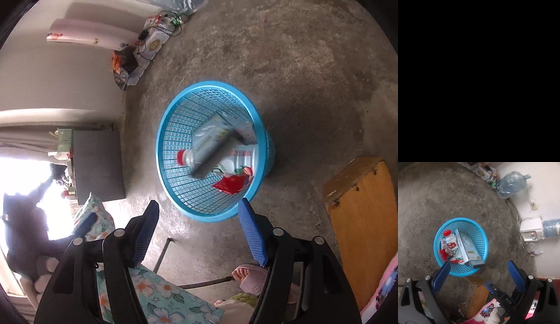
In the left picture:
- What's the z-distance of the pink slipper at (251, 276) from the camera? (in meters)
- approx. 0.354 m
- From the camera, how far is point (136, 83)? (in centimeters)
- approx. 89.9 cm
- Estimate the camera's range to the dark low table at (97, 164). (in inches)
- approx. 38.3 in
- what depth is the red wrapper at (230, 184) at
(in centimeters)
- approx. 35.1 cm
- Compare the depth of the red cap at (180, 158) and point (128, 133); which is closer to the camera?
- the red cap at (180, 158)
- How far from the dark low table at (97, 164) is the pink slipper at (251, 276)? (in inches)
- approx. 45.5 in
